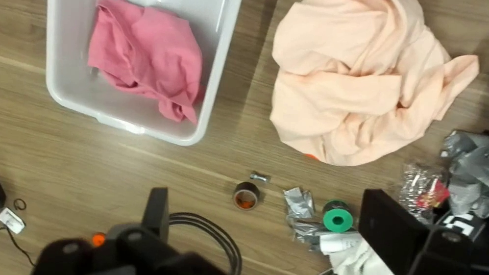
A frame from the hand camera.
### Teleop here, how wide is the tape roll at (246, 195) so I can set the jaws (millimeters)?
~53 mm.

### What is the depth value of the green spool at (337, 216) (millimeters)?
~642 mm.

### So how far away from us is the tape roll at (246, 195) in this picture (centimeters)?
~68.2 cm.

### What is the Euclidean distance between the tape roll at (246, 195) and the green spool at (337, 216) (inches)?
~6.5 in.

